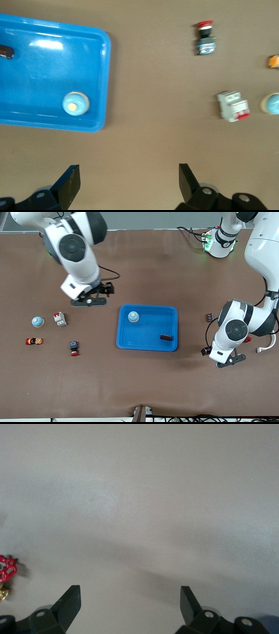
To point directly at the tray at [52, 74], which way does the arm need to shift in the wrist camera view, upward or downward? up
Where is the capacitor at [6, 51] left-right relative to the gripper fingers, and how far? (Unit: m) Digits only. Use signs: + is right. -0.305
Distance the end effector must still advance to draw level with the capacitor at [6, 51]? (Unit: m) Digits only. 0.257
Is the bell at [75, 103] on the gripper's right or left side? left
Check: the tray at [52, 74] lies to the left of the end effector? yep
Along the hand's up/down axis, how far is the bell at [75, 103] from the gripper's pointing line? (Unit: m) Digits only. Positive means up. 0.035
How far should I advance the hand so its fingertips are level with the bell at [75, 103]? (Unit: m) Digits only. 0.262
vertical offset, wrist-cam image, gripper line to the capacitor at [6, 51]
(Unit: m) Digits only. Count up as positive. 0.160
